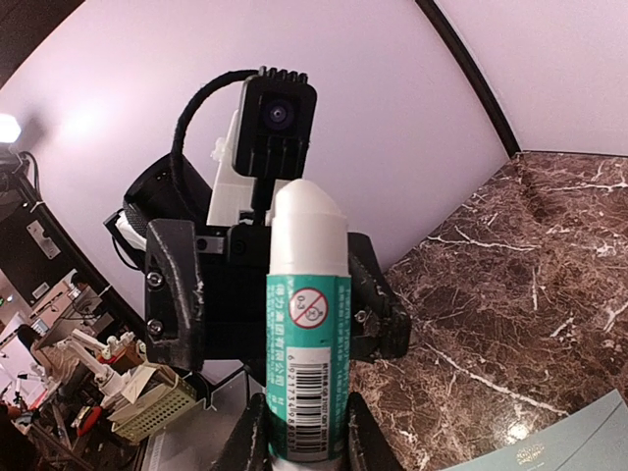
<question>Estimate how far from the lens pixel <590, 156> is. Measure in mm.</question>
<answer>504 mm</answer>
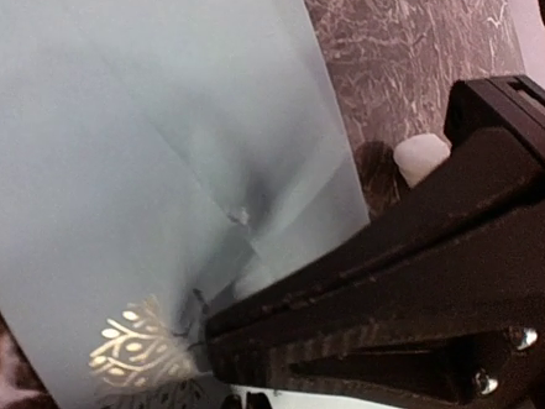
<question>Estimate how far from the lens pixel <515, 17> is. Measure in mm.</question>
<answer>499 mm</answer>
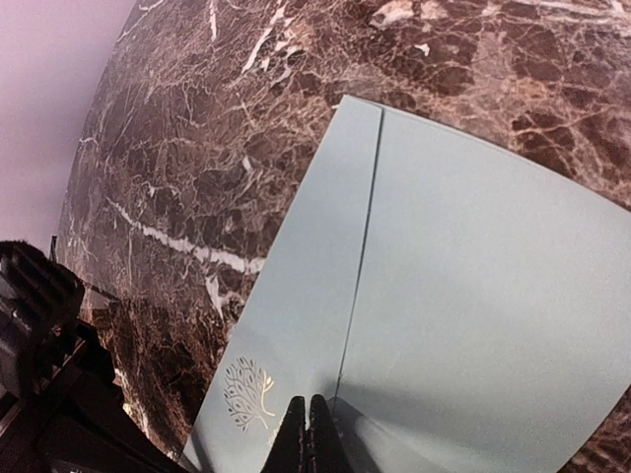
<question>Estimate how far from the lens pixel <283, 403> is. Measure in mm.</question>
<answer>106 mm</answer>
